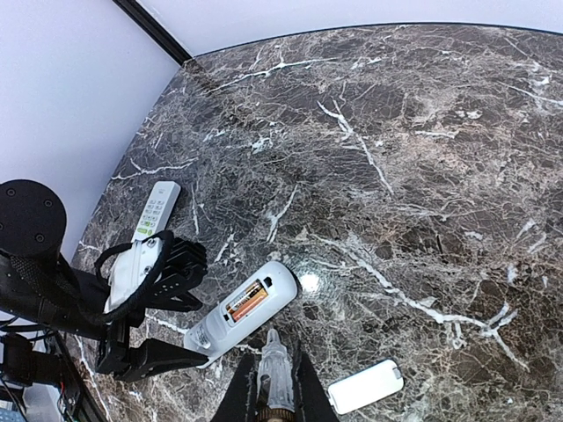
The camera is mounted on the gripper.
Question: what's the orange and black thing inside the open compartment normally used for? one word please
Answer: power

Question: Point column 284, row 386 and point column 359, row 194: which one is nearer to the camera?
Answer: Point column 284, row 386.

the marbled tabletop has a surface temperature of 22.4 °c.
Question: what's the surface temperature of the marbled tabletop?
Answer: the tabletop's surface temperature is 22.4 °c.

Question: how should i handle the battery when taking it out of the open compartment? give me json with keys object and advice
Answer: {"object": "battery", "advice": "ease one end up gently and lift it out without squeezing hard or puncturing it"}

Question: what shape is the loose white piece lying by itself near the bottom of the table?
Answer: it's a flat, roughly rectangular piece.

